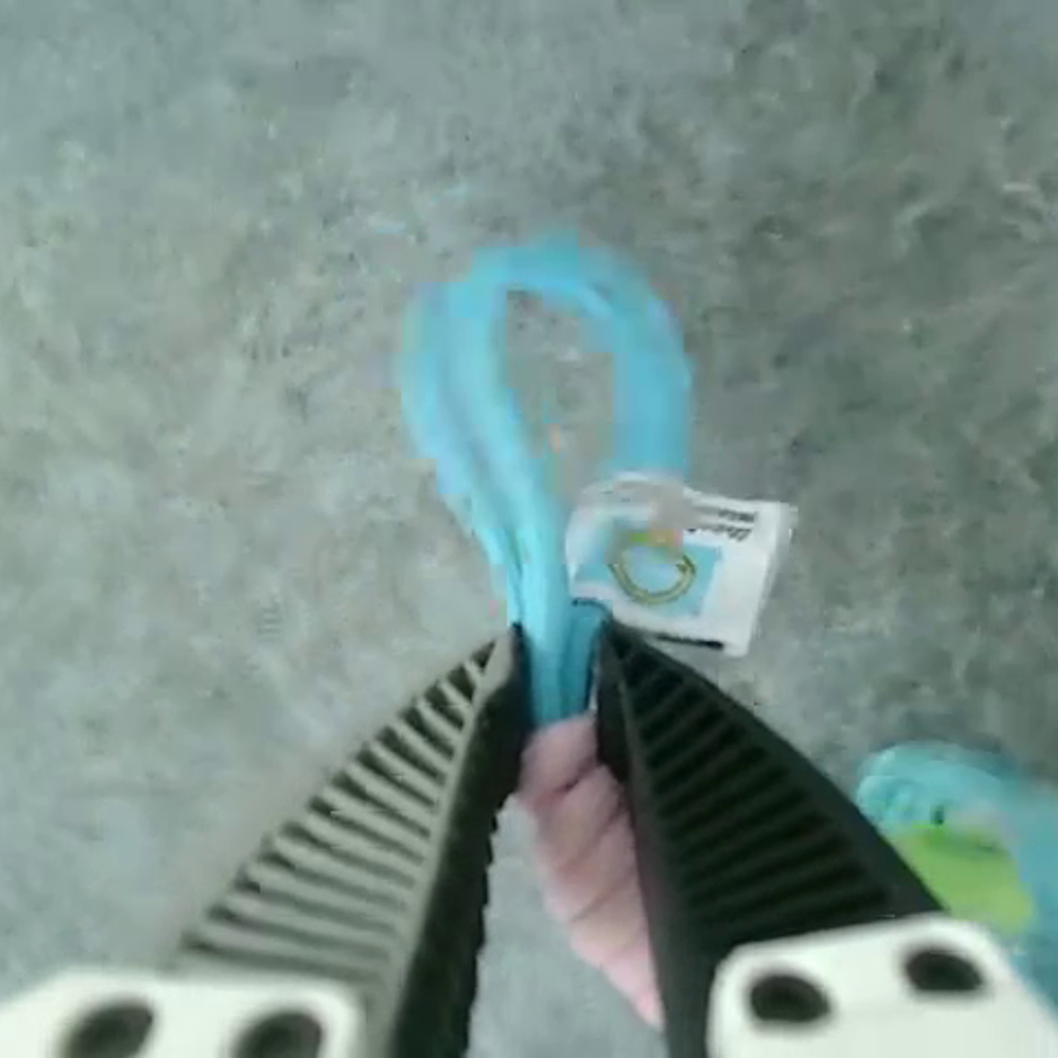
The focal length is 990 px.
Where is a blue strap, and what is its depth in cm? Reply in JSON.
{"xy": [463, 417], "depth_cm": 13.8}
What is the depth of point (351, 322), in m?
0.205
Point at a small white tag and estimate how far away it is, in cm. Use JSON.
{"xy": [679, 560], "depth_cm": 14.0}
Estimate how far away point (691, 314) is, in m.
0.200
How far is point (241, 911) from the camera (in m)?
0.083
